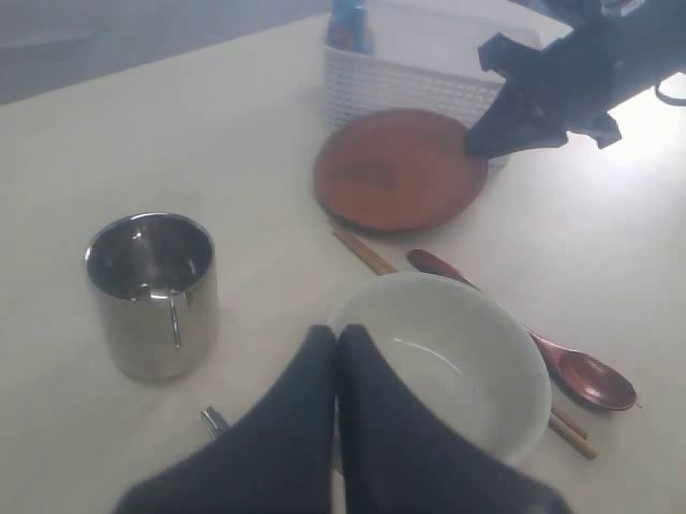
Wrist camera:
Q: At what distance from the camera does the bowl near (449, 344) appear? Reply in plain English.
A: 13.9 inches, roughly.
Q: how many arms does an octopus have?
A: An octopus has eight arms.
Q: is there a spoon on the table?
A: Yes, there is.
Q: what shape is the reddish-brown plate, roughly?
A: It's round.
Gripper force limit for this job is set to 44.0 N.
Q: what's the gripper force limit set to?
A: 44.0 N
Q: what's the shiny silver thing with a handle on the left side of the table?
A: It's a metal mug.
